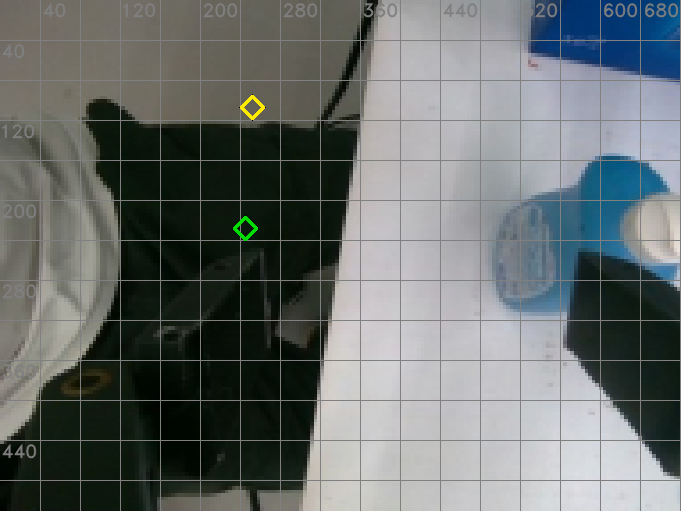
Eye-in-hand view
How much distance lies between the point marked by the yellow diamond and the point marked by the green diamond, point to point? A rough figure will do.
approx. 71cm
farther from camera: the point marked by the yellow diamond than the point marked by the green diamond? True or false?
true
